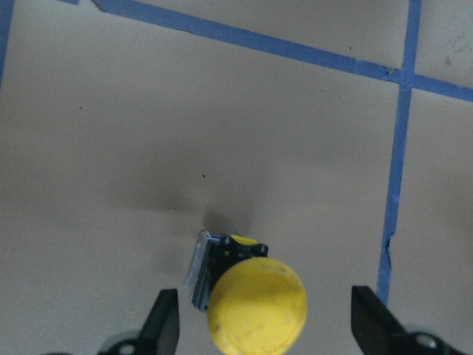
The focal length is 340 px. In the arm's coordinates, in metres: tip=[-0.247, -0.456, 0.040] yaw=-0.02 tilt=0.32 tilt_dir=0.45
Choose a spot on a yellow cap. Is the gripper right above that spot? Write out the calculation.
Yellow cap: pixel (256, 310)
Going straight down, the gripper lands at: (263, 301)
Gap right in the picture ≈ -0.015 m
Gap up in the picture ≈ 0.009 m (as if seen from straight overhead; perspective puts the point's pixel below the landing spot)
Picture right, in the arm's axes = (cos(yaw), sin(yaw)) = (cos(-0.02), sin(-0.02)) = (1.000, -0.020)
Picture up, in the arm's axes = (-sin(yaw), cos(yaw)) = (0.020, 1.000)
Move = gap right × picture right + gap up × picture up = -0.015 × (1.000, -0.020) + 0.009 × (0.020, 1.000) = (-0.015, 0.009) m
New position = tip + move = (-0.247, -0.456) + (-0.015, 0.009) = (-0.262, -0.447) m
Length of the move = √((-0.015)² + 0.009²) = 0.017 m
Lined up (within 0.02 m)? 0.017 < 0.02, so yes
